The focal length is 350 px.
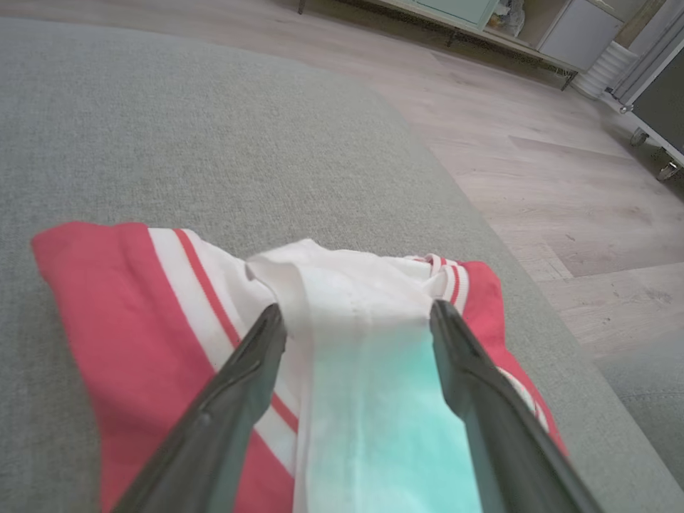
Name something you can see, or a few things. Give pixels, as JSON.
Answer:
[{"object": "white sleeve", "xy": [353, 284]}]

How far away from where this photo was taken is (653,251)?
1263 mm

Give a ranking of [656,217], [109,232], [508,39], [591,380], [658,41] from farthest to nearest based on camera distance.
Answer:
[658,41]
[508,39]
[656,217]
[591,380]
[109,232]

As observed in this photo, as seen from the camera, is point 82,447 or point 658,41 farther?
point 658,41

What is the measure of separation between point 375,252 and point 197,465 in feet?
0.54

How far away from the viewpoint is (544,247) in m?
1.03

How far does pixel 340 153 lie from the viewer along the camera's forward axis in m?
0.28

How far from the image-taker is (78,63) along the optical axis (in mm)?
260

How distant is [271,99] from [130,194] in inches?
6.54

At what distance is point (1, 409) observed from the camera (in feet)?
0.36

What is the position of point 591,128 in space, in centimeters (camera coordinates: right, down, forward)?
(144.6, -74.5, 202.8)

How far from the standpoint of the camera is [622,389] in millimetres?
359

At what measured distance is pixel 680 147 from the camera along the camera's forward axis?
5.865 feet

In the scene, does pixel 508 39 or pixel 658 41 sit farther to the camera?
pixel 658 41

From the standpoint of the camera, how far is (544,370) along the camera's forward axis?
0.657 ft

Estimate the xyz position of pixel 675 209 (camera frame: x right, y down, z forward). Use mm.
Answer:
(1647, -235, 1658)

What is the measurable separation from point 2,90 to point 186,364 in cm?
23.0

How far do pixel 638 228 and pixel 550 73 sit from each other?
177.7 centimetres
